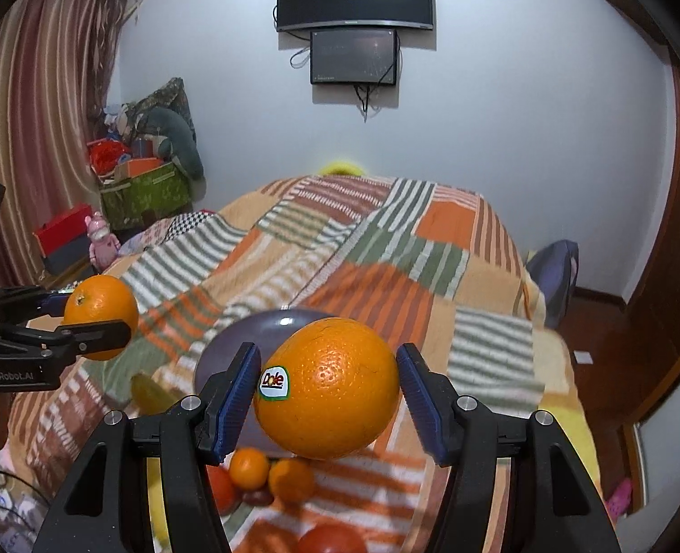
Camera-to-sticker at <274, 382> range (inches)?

3.7 inches

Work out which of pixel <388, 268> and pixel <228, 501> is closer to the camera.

pixel <228, 501>

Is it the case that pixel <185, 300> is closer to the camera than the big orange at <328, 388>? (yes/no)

no

